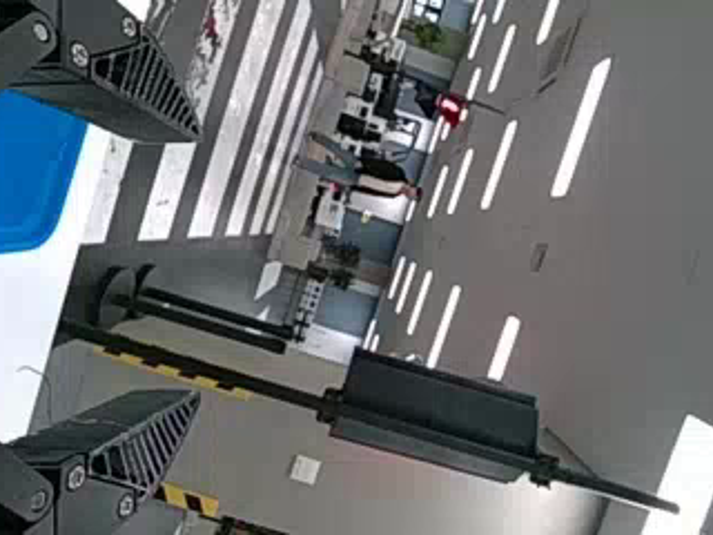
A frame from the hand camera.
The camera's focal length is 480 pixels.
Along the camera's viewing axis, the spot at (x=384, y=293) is 317.4 inches out.
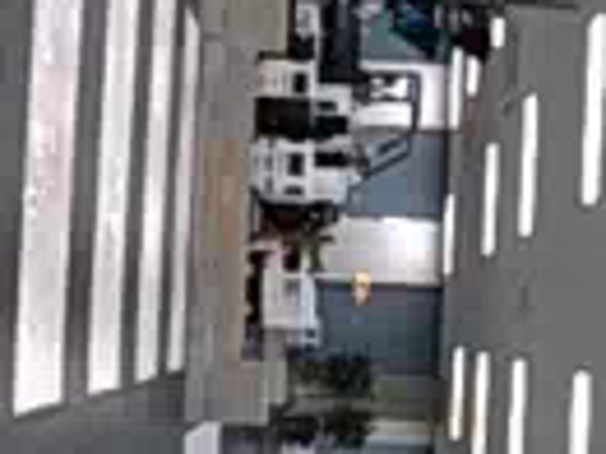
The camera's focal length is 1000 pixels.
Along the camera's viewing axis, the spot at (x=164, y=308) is 191.0 inches out.
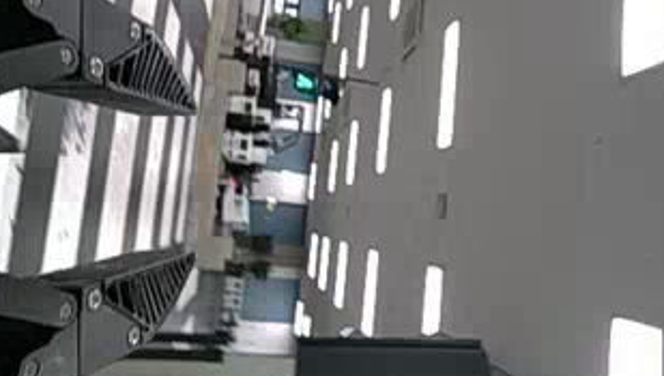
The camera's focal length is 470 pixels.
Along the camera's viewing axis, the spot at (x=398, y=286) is 192.0 inches out.
